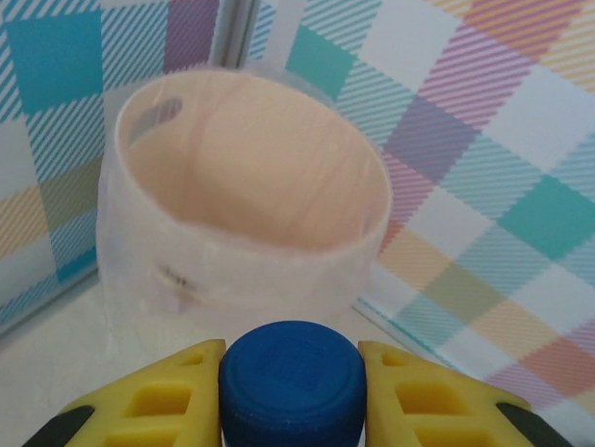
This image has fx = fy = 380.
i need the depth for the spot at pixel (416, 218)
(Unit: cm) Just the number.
54.7

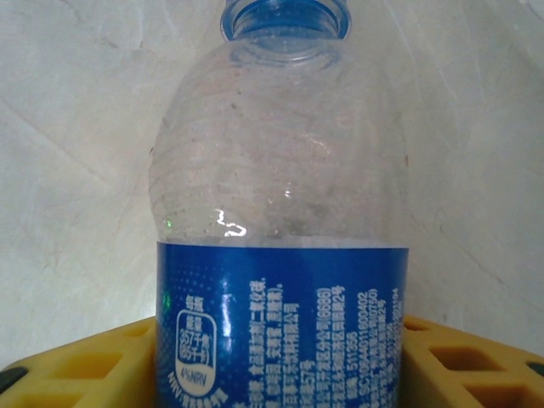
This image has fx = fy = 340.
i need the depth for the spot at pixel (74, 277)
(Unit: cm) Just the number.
13.6

